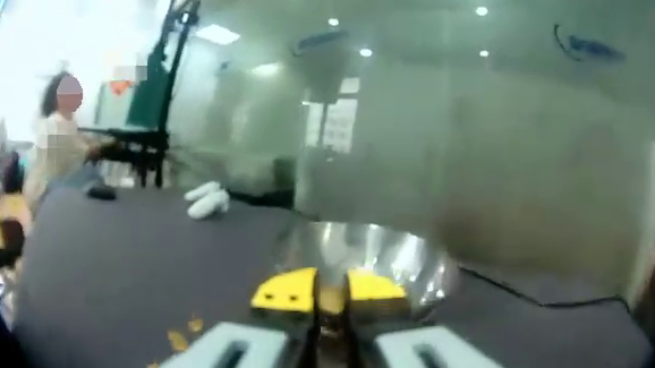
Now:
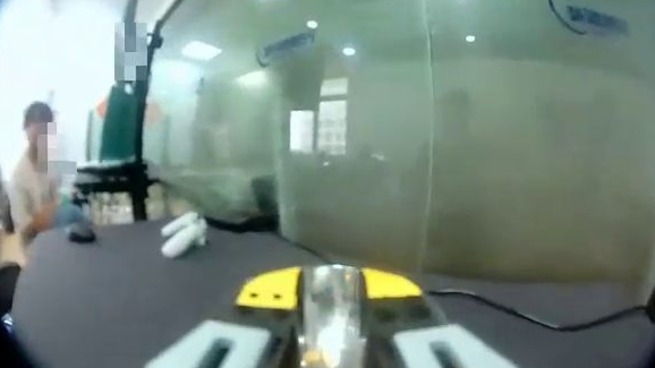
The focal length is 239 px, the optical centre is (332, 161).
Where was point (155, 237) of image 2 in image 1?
[178, 201]
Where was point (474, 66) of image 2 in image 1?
[481, 77]
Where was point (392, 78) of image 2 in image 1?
[410, 81]
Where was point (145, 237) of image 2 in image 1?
[167, 201]
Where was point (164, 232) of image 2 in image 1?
[188, 197]
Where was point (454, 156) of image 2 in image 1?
[457, 152]
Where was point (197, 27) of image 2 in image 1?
[223, 12]
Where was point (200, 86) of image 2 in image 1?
[220, 69]
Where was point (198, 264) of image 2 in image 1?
[222, 231]
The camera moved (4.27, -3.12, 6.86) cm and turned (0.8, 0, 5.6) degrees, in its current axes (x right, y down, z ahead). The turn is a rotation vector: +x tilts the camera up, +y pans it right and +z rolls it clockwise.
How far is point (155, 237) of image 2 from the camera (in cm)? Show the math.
Match in image 1: (178, 201)
Lens distortion: too large to triangulate
Depth by eye ≈ 46.8 cm
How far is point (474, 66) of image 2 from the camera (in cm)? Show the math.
Match in image 1: (481, 77)
Lens distortion: too large to triangulate
Depth by eye ≈ 36.6 cm
